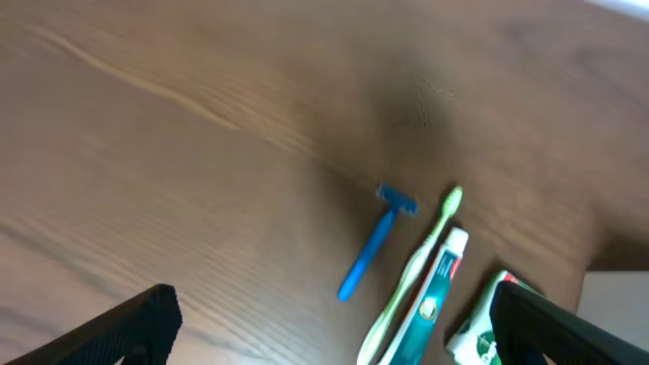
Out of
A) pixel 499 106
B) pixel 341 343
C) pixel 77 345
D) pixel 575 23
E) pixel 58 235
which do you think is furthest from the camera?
pixel 575 23

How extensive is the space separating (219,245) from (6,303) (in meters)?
0.20

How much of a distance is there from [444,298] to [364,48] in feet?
0.92

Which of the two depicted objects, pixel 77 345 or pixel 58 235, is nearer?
pixel 77 345

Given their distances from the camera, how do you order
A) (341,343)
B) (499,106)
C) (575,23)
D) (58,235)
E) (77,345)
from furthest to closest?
(575,23) → (499,106) → (58,235) → (341,343) → (77,345)

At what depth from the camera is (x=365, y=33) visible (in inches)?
15.19

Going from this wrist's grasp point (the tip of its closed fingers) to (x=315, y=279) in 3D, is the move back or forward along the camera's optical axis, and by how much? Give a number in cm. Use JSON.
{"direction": "forward", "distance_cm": 21.3}

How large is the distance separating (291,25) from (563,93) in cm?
32.1

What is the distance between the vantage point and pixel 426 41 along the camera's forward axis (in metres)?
0.39

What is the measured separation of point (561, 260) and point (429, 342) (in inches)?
6.05

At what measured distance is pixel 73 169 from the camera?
1.093ft

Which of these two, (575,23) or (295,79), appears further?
(575,23)

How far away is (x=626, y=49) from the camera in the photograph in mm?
386

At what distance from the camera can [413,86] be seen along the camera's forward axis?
367mm

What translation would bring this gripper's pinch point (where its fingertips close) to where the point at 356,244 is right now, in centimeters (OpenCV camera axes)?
(2.9, 2.5, 22.2)

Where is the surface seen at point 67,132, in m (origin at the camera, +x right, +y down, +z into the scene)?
(-0.275, -0.054, 0.344)

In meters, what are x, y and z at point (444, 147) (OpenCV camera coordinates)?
(0.124, -0.038, 0.348)

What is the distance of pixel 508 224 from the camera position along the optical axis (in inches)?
12.83

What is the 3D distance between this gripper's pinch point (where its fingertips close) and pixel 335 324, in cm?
22.3

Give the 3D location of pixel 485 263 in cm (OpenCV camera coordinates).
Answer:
(15.2, 7.7, 31.5)

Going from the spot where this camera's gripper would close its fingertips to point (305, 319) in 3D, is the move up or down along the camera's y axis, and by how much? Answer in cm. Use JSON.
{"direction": "down", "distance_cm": 9.0}

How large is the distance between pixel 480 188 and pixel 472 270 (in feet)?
0.27

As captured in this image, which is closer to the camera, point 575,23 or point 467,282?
point 467,282

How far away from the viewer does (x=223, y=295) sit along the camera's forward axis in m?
0.30

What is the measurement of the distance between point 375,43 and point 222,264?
0.966ft

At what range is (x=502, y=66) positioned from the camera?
1.237 ft

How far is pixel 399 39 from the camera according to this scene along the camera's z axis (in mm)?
385
